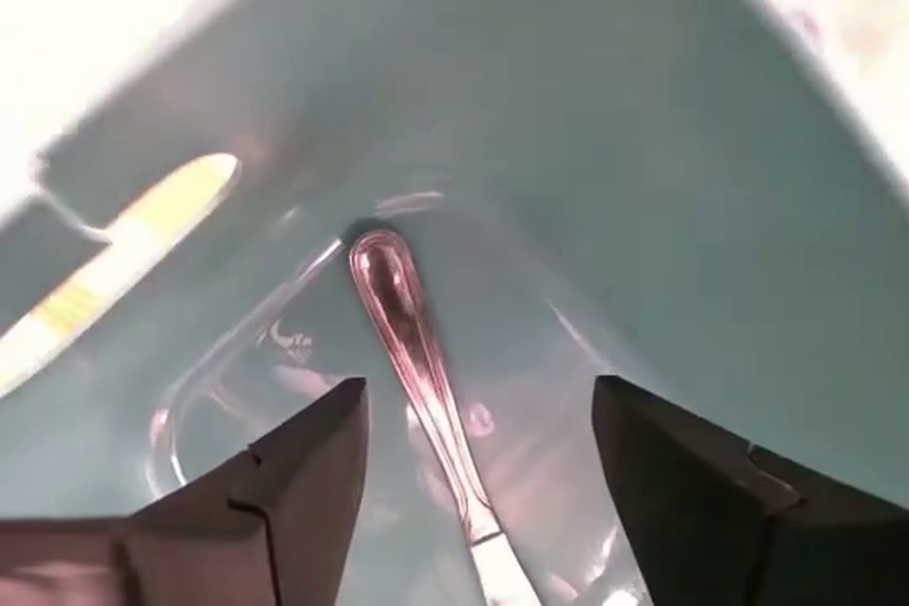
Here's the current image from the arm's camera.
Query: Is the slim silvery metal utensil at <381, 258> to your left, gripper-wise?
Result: yes
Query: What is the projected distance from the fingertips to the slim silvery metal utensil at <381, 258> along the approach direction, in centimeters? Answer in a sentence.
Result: Depth-wise, along the approach, the slim silvery metal utensil at <381, 258> lies in front of the fingers by 7.0 centimetres.
